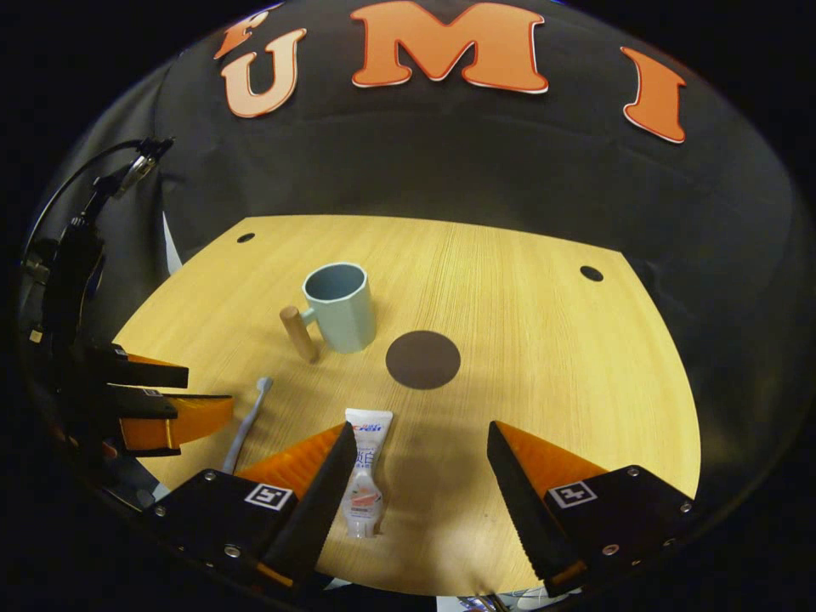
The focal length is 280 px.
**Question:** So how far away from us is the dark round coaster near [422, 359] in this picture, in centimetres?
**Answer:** 31.3 cm

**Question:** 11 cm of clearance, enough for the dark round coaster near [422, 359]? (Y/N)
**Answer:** Y

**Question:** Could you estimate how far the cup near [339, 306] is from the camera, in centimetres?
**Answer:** 26.0 cm

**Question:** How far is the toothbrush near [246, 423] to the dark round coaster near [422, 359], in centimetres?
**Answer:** 21.7 cm

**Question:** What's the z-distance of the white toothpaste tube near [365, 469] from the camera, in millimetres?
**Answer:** 211 mm

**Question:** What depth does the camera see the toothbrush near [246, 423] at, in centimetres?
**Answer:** 25.1 cm

